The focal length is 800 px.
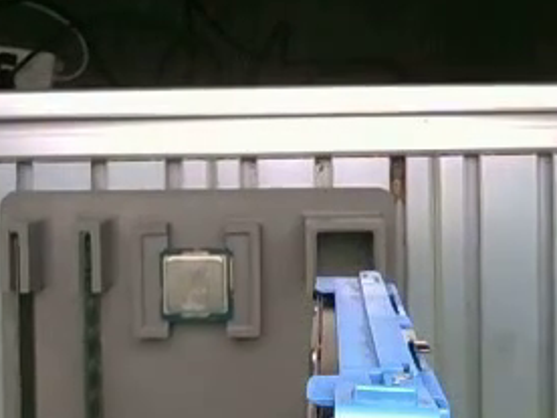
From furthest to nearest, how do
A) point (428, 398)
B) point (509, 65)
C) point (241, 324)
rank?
1. point (509, 65)
2. point (241, 324)
3. point (428, 398)

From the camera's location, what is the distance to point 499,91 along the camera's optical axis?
41.5 cm

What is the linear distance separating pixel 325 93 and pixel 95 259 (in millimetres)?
144

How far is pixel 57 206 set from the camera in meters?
0.42

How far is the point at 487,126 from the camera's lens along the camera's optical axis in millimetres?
417

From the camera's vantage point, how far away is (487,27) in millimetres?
1222

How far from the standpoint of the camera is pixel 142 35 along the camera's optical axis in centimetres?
124.2

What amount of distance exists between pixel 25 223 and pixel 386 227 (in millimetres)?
181

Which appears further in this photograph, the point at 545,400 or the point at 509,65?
the point at 509,65

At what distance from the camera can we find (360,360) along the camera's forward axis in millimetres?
166

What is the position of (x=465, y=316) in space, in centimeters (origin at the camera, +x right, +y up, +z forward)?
(10.0, -5.7, 42.6)

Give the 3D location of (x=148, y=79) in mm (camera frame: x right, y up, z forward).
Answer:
(-201, 202, 1248)

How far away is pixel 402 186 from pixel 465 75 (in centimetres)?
86.2

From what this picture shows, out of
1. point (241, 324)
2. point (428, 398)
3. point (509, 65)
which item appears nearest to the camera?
point (428, 398)

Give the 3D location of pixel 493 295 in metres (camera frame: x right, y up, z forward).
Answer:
(0.115, -0.046, 0.424)

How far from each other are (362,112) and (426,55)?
0.85 m

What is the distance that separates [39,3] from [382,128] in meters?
0.97

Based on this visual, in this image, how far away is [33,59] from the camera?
1240 millimetres

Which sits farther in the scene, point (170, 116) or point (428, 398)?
point (170, 116)

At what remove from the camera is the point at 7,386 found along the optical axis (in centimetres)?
42.9

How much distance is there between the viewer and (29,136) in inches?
16.88

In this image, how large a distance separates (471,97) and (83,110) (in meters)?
0.20
